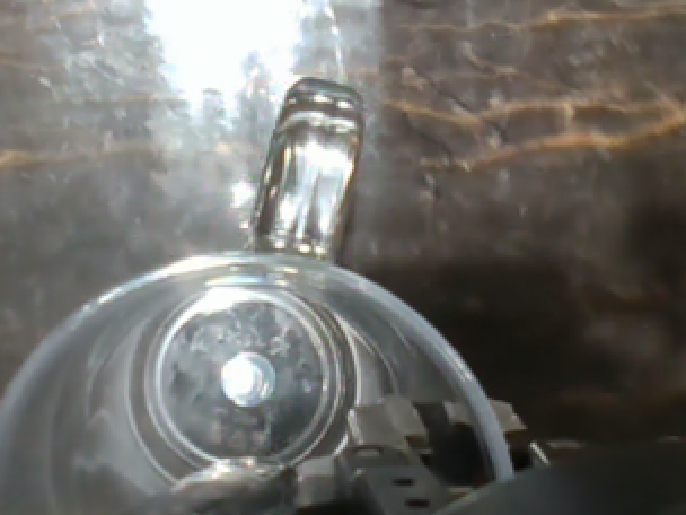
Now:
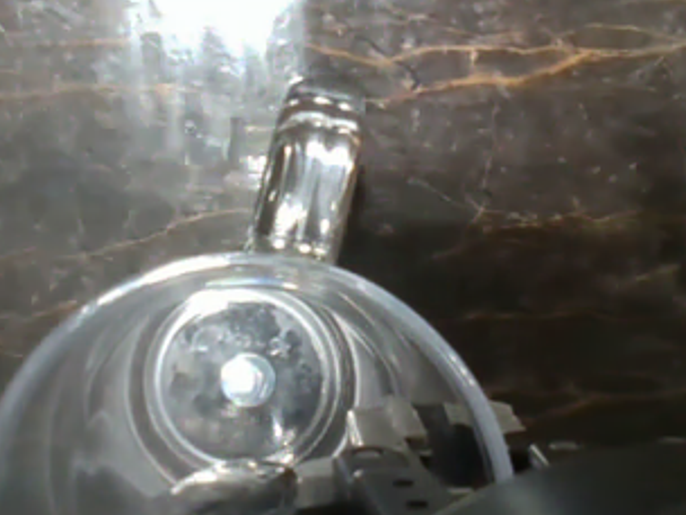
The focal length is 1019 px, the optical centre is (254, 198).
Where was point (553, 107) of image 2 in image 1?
[660, 168]
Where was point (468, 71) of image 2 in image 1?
[563, 128]
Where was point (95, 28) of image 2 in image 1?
[152, 82]
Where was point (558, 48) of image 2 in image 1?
[664, 105]
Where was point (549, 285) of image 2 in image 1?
[653, 367]
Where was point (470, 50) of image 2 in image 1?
[566, 107]
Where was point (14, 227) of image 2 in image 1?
[58, 300]
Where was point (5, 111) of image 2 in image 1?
[50, 173]
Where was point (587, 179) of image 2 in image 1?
out of view
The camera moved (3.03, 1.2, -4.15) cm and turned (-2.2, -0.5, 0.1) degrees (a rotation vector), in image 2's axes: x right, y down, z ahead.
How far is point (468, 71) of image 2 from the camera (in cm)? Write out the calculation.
In image 1: (563, 128)
Lens distortion: small
Without the rotation = (563, 128) rotated by (2.2, 0.5, -0.1) degrees = (574, 88)
Parallax in x = 574 - 468 = 106 px
Pixels from centre = 574 - 254 = 320 px
Depth = (focal length * move right - pixels from centre * move ahead) / parallax = (1019 * 3.03 - 320 * (-4.15)) / 106 = (3087.57 - (-1328)) / 106 = 4415.57 / 106 = 41.7 cm
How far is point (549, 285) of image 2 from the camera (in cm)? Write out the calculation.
In image 1: (653, 367)
Lens distortion: small
Without the rotation = (653, 367) rotated by (2.2, 0.5, -0.1) degrees = (661, 327)
Parallax in x = 661 - 549 = 112 px
Pixels from centre = 661 - 254 = 407 px
Depth = (focal length * move right - pixels from centre * move ahead) / parallax = (1019 * 3.03 - 407 * (-4.15)) / 112 = (3087.57 - (-1689.05)) / 112 = 4776.62 / 112 = 42.6 cm
